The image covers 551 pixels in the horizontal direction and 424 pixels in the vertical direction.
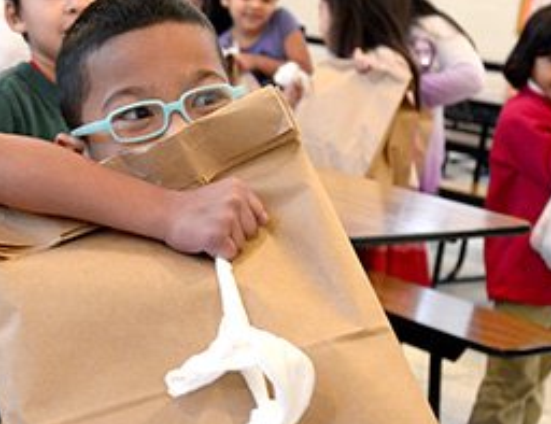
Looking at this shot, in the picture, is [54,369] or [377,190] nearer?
[54,369]

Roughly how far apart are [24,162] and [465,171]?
870cm

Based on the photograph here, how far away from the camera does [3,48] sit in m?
4.29

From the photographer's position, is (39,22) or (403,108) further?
(403,108)

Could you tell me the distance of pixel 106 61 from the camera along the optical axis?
3.42 feet

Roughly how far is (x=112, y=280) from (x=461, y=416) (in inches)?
125

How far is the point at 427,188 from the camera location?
381cm

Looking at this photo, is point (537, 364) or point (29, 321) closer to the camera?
point (29, 321)

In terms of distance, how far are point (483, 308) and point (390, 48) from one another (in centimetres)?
71

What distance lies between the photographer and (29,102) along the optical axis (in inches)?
57.5

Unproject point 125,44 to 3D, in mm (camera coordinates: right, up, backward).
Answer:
(-124, 139, -1036)

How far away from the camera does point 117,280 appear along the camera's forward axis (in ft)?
2.94

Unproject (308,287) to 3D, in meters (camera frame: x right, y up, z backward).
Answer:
(0.02, -0.06, -0.93)

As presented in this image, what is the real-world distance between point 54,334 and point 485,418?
242cm

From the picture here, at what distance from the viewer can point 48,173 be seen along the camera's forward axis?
3.13 feet

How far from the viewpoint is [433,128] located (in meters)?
3.76

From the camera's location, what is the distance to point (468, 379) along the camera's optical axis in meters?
4.34

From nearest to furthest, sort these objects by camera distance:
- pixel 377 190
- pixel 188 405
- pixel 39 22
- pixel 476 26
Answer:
1. pixel 188 405
2. pixel 39 22
3. pixel 377 190
4. pixel 476 26

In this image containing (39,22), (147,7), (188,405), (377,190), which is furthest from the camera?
(377,190)

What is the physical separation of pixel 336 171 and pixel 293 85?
28 cm

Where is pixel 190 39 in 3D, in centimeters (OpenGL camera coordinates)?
(-7, 14, -105)

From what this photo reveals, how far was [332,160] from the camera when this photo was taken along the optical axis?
126 inches

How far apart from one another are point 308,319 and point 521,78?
95.4 inches
